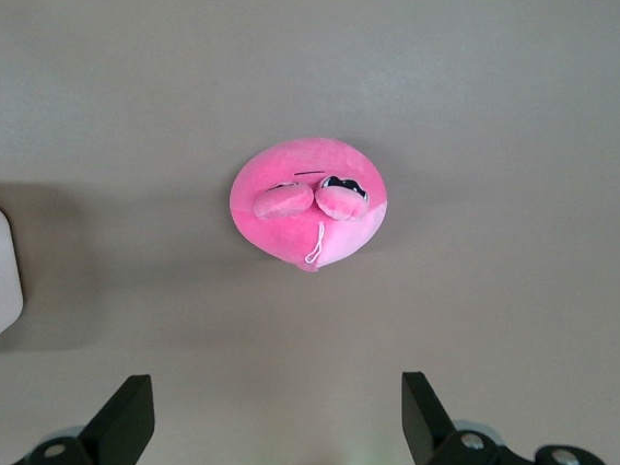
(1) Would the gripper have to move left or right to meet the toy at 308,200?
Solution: right
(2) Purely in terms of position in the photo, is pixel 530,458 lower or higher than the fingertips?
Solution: lower
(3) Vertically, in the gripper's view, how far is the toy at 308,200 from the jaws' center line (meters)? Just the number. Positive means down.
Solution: -0.056
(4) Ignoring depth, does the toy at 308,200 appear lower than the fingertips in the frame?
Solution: no
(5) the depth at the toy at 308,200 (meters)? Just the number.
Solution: 0.417
